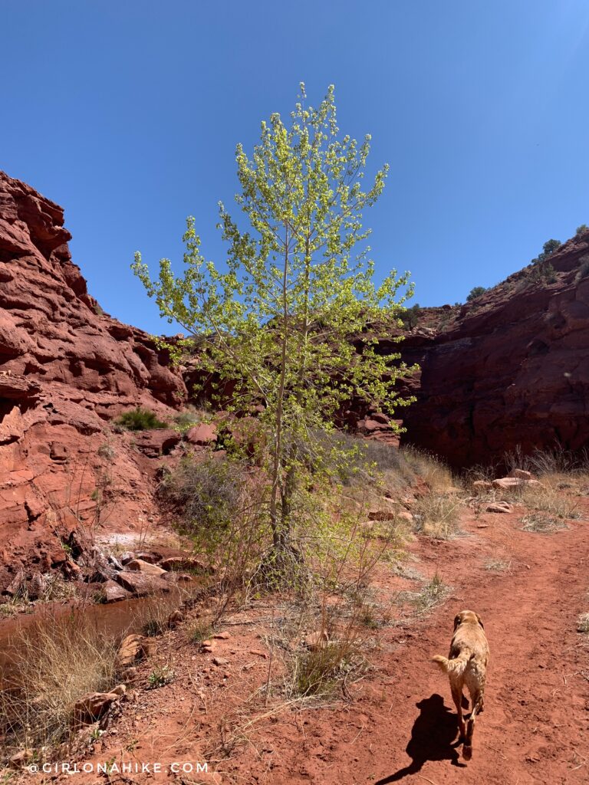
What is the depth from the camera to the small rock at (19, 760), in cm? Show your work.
Edge pixels: (8, 766), (33, 751)
Real span parallel to the image plane ≈ 19.3 cm
Span in the image = sqrt((33 - 8)^2 + (766 - 751)^2) = 29 px
Focal length ≈ 430 px
Depth = focal length * real span / span in the image = 430 * 19.3 / 29 = 286.2 cm
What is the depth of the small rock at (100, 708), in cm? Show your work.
Edge pixels: (72, 719), (122, 694)
Real span parallel to the image plane ≈ 42.8 cm
Span in the image = sqrt((122 - 72)^2 + (719 - 694)^2) = 56 px
Depth = focal length * real span / span in the image = 430 * 42.8 / 56 = 328.6 cm
